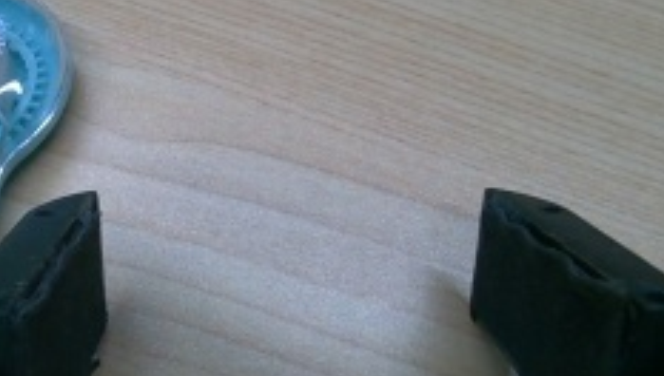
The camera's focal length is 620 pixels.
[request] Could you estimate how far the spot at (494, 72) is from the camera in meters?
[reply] 0.143 m
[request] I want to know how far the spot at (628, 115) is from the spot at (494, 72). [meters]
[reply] 0.029 m
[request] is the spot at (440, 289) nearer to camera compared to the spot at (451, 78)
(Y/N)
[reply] Y
